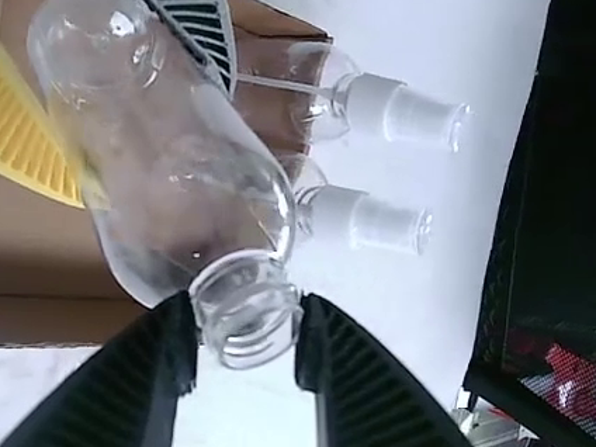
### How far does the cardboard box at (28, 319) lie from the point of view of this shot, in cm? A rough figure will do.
28 cm

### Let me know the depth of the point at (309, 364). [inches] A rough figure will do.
5 in

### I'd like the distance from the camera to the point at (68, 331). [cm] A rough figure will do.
28 cm

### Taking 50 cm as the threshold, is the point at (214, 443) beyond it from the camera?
No

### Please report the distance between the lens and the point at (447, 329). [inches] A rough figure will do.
19 in

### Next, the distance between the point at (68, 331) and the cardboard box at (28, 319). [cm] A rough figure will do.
2 cm

